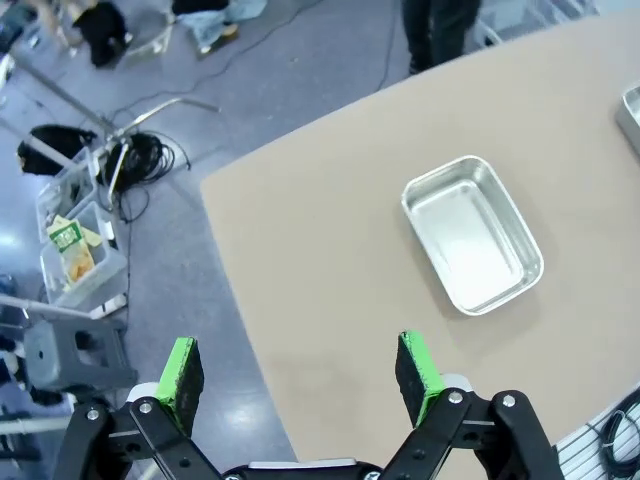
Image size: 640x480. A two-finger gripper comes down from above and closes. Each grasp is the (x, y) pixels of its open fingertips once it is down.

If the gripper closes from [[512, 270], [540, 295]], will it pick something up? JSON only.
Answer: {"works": true}

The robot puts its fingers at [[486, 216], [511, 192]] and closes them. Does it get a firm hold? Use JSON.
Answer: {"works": true}

